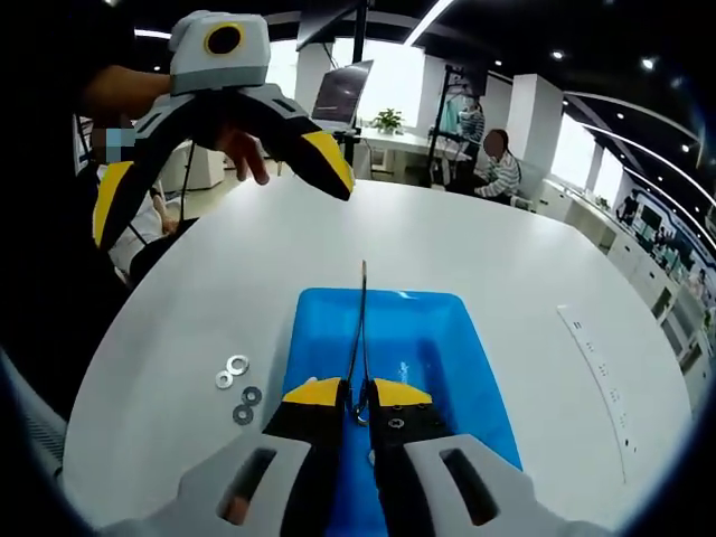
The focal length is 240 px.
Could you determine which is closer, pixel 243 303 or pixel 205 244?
pixel 243 303

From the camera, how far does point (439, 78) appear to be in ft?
9.401

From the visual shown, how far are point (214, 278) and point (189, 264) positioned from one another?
5.7cm

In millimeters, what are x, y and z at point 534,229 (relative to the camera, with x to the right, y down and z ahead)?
(460, -115, 490)

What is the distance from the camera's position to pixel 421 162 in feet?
7.626

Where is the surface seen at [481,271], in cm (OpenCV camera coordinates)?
(17.2, -0.3, 30.2)

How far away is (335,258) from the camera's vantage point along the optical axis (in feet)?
0.947

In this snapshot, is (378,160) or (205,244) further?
(378,160)

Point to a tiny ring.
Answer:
(253, 396)

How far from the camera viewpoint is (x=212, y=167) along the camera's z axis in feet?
8.179

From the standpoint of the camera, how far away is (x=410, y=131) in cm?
350.5

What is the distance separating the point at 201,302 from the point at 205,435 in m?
0.139

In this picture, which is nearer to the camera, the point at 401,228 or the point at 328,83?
the point at 401,228

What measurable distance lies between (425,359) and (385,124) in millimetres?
3022

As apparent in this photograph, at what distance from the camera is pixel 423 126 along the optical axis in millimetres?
3440

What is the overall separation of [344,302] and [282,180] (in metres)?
0.481

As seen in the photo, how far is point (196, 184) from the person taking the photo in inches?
99.57

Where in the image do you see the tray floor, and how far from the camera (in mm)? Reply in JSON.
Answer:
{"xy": [421, 364], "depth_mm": 179}

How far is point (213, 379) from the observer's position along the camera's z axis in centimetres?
14.6
